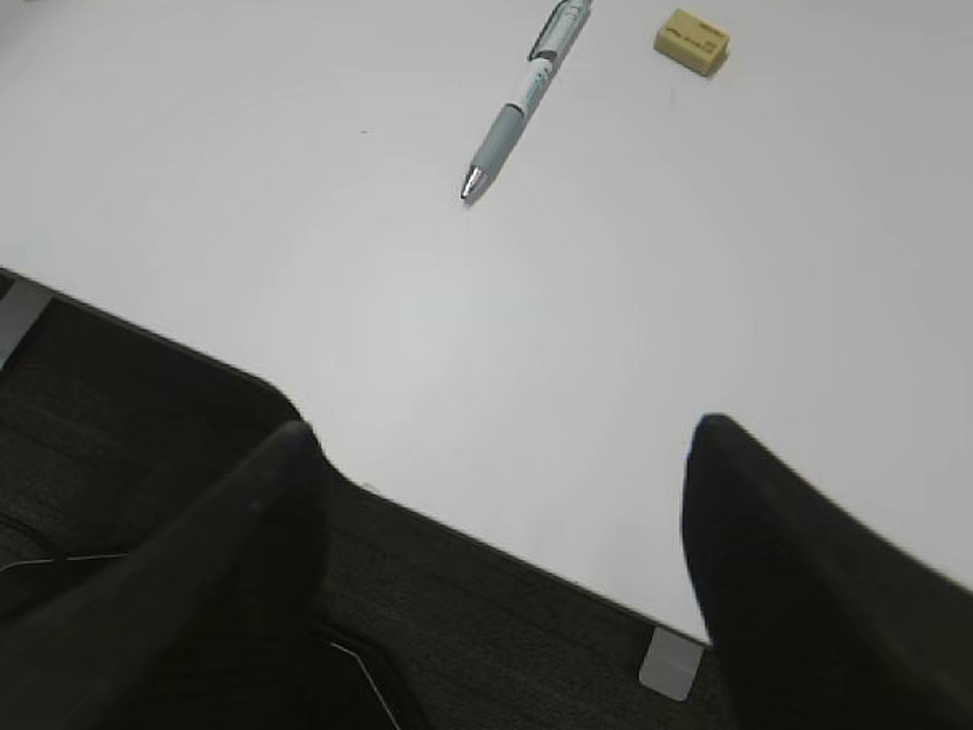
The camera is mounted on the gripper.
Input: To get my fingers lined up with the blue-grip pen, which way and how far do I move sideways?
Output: 1.4 cm to the right.
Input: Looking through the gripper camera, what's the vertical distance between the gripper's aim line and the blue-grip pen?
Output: 0.8 cm up.
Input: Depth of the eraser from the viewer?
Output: 39.7 cm.
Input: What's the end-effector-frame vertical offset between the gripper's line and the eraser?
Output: 3.3 cm up.
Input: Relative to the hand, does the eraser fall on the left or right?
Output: Right.
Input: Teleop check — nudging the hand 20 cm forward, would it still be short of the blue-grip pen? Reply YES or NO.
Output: YES.
